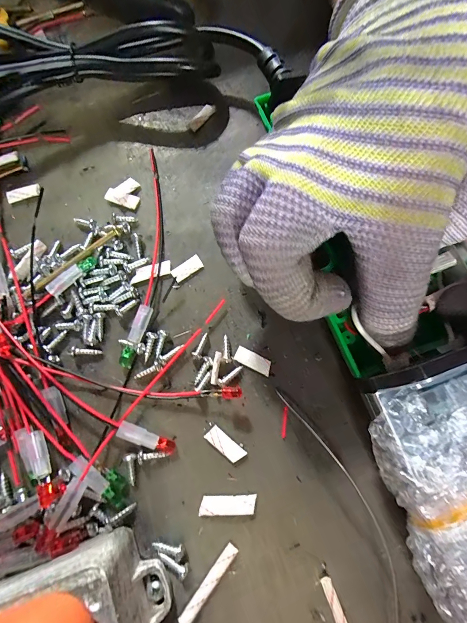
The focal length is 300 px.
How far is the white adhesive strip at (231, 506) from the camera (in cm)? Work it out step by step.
Edges: (199, 506), (256, 504)
Physical size ≈ 2.5 cm
Size in pixels = √((256 - 199)² + (506 - 504)²) = 57 px
Depth = focal length · physical size / size in pixels = 300 · 2.5 / 57 = 13.2 cm
